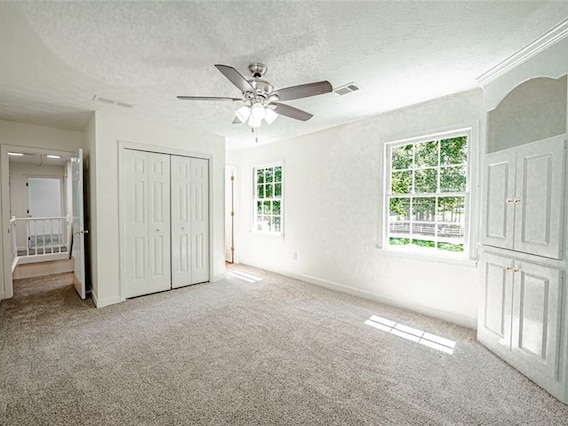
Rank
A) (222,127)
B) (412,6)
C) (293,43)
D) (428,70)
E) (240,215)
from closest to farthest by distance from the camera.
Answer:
(412,6)
(293,43)
(428,70)
(222,127)
(240,215)

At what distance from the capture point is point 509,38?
2.11m

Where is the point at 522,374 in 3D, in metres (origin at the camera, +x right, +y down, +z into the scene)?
(1.93, 1.31, 2.28)

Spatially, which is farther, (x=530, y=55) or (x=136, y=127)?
(x=136, y=127)

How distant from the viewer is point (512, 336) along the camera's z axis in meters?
2.40

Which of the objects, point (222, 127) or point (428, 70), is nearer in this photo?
point (428, 70)

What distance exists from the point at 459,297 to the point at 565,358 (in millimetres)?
1226

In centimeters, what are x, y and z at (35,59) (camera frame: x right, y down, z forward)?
(-208, -128, 229)

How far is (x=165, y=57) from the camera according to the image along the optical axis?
7.39ft

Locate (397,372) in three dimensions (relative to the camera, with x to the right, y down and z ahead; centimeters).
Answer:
(92, 130, 227)

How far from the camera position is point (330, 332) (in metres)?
2.96

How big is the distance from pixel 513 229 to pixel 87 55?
3.84 m

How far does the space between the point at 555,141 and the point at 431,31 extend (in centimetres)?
122

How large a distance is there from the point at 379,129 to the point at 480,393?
3.06 metres

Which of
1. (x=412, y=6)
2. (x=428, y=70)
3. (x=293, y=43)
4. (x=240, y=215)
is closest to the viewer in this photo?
(x=412, y=6)

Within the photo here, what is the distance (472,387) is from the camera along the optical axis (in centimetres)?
210

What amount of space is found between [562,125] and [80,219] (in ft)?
18.1

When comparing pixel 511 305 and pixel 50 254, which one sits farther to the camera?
pixel 50 254

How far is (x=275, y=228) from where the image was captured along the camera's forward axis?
563 cm

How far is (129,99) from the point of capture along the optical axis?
3151mm

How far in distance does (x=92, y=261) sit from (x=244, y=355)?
2717mm

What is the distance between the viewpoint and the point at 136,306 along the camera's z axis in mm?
3626

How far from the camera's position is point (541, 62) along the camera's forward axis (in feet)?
7.15
